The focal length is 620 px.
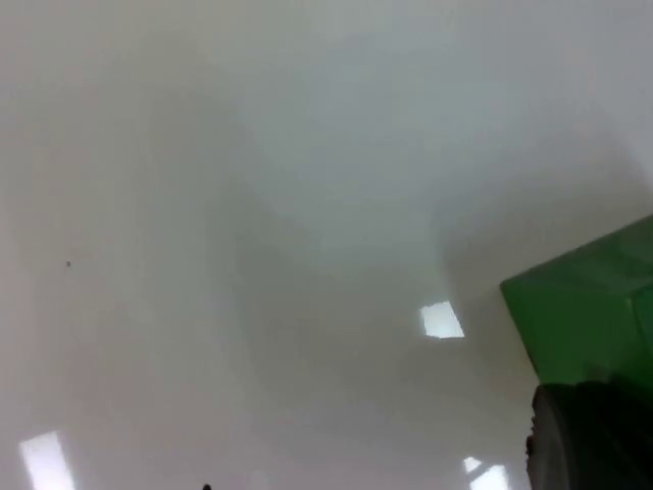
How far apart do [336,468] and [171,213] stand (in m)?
0.070

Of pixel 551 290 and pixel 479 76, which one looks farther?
pixel 479 76

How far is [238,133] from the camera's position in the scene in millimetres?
145

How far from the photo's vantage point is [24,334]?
0.138 m

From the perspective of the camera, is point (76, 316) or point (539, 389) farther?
point (76, 316)

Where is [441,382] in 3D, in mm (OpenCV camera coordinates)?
(26, 30, 150)

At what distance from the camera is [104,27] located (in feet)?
0.466

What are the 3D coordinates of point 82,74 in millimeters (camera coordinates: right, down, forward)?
(-55, -41, 141)

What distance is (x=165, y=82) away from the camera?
14.3 centimetres

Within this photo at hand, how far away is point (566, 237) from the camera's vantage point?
0.155 metres

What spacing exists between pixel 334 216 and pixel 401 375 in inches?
1.61

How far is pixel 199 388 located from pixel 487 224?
0.257 feet

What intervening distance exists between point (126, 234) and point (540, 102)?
104mm

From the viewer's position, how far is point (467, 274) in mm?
152

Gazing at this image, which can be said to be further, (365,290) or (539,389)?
(365,290)

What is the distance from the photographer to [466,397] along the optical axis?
15.1cm

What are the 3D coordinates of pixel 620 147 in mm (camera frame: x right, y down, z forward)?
(72, -27, 158)

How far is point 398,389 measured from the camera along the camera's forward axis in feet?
0.488

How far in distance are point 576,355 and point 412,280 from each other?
1.65 inches

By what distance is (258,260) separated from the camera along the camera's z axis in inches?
5.71

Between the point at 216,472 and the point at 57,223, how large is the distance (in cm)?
6.6
